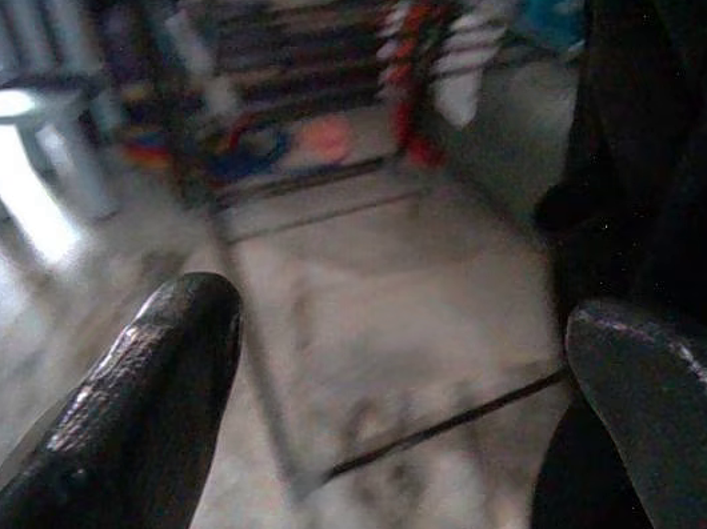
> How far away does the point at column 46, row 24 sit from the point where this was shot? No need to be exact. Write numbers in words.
one hundred seventeen centimetres
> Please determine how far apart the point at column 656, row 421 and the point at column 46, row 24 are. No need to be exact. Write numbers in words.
one hundred thirty-nine centimetres
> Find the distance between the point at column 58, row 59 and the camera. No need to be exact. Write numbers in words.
one hundred twenty-one centimetres
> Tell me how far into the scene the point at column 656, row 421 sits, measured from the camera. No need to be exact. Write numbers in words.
seven centimetres
